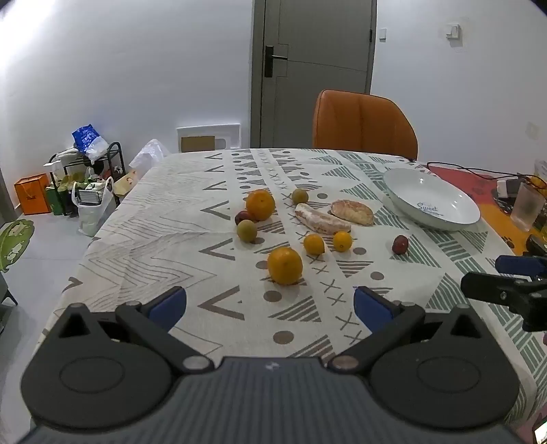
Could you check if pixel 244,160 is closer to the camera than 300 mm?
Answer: nope
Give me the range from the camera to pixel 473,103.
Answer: 763 mm.
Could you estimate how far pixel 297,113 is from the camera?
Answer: It's roughly 1704 mm from the lens.
